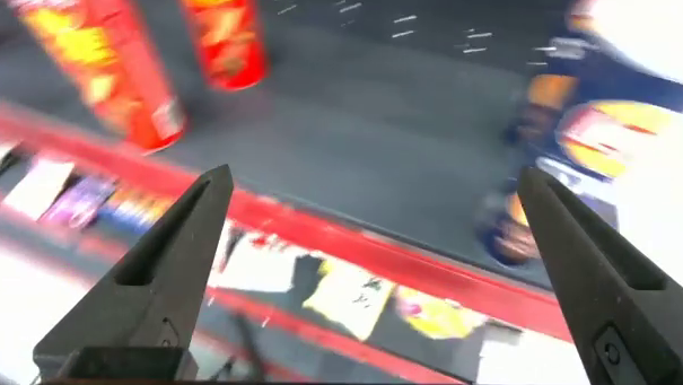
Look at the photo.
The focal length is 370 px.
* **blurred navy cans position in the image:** column 595, row 134
